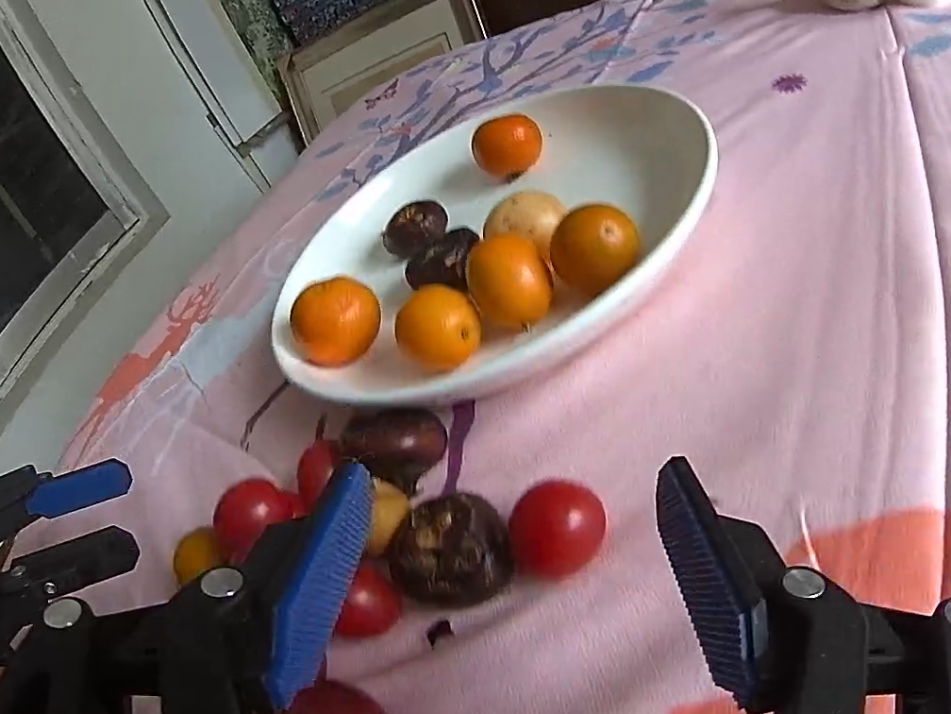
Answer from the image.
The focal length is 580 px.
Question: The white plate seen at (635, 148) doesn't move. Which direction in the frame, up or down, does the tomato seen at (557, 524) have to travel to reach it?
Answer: up

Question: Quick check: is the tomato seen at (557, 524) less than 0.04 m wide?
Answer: Yes.

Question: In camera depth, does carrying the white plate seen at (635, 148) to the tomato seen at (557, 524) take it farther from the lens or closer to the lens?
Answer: closer

